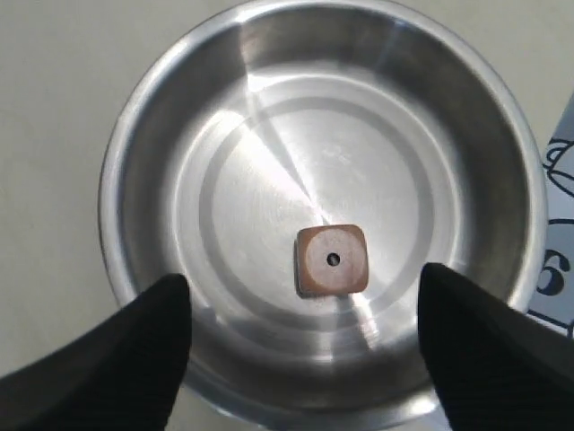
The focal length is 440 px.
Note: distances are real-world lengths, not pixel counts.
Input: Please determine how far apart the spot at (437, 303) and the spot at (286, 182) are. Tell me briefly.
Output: Close to 12.6 centimeters.
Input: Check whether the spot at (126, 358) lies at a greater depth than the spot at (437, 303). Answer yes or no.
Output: No
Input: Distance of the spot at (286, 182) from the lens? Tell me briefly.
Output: Looks like 22.0 centimeters.
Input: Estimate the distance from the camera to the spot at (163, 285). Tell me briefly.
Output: Close to 10.6 centimeters.
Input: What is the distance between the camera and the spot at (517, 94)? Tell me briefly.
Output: It's roughly 23.6 centimeters from the lens.
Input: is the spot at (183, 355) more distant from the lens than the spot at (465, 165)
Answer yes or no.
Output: No
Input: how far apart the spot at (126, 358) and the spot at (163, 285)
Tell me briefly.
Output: My estimate is 2.8 centimeters.
